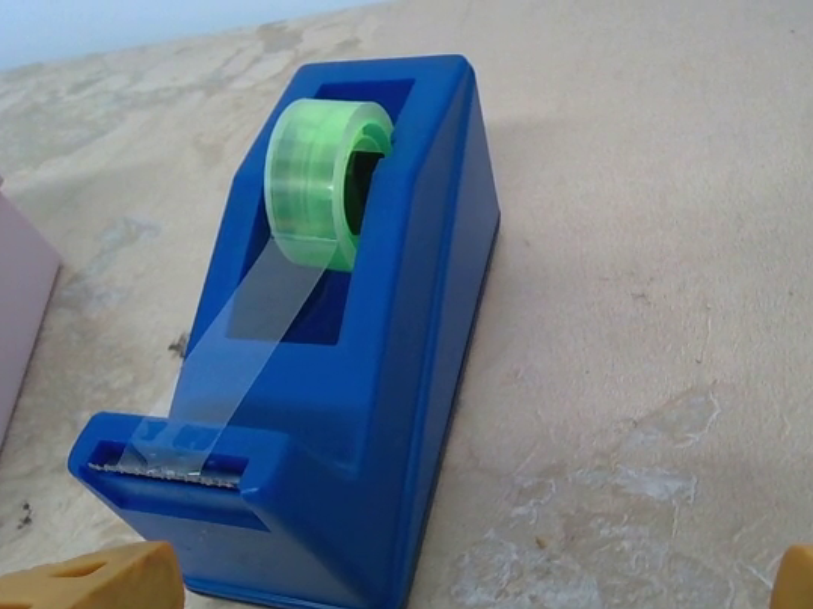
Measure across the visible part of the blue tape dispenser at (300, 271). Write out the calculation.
True size ≈ 15.4 cm
Opposite edges: (222, 596), (351, 63)
Size in the image = √((351 − 222)² + (596 − 63)²) = 548 px
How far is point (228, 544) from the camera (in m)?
0.120
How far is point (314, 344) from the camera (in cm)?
13.4
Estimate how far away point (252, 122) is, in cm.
30.5
